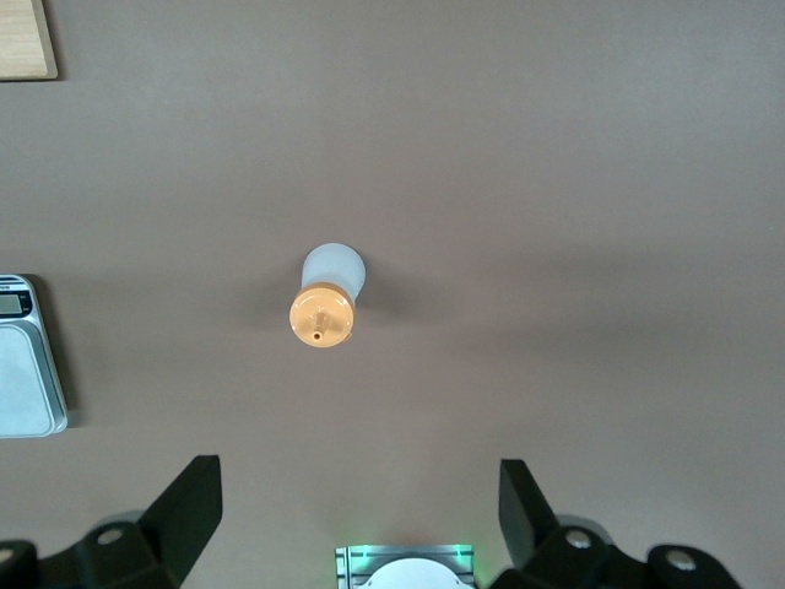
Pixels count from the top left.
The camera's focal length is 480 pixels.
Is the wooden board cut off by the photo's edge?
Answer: Yes, at the top left.
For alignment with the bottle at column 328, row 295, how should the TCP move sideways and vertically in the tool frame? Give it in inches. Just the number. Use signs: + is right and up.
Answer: (-1.7, 1.3)
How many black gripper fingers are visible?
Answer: Two black gripper fingers are visible.
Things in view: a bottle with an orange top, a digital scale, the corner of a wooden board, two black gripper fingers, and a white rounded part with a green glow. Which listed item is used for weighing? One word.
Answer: Scale
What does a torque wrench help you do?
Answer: It helps you tighten a bolt to a set torque.
